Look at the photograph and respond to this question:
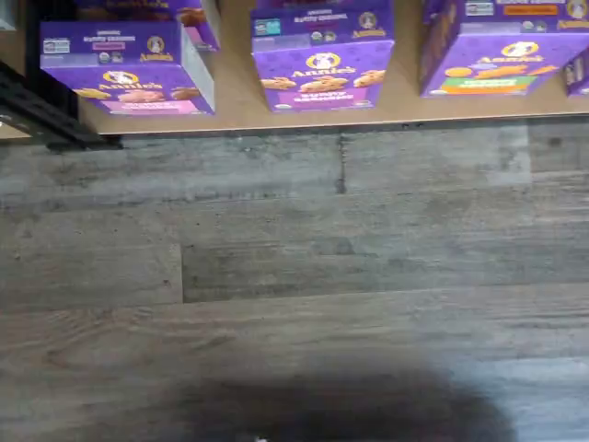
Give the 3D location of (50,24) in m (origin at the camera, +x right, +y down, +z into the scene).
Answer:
(-0.245, -0.201, 0.543)

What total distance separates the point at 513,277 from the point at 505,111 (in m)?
0.227

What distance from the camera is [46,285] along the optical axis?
2.623 feet

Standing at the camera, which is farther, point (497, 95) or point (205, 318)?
point (205, 318)

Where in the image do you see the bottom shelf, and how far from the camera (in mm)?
(238, 115), 741 mm

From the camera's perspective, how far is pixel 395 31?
74.0 cm

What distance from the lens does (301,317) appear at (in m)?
0.781

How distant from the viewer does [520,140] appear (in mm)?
795

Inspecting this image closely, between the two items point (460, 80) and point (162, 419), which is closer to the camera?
point (460, 80)

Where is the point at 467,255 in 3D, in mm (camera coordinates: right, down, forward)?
(231, 34, 781)

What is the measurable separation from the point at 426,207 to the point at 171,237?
0.368 metres

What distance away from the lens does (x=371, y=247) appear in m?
0.786

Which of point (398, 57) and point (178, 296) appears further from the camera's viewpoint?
point (178, 296)

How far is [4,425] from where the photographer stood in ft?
2.570

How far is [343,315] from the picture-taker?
77.9 cm

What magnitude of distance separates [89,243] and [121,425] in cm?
26.0

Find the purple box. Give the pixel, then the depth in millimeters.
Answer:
(124, 78), 572 millimeters

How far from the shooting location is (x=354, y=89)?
65.6cm

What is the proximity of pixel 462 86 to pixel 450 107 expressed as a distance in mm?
54
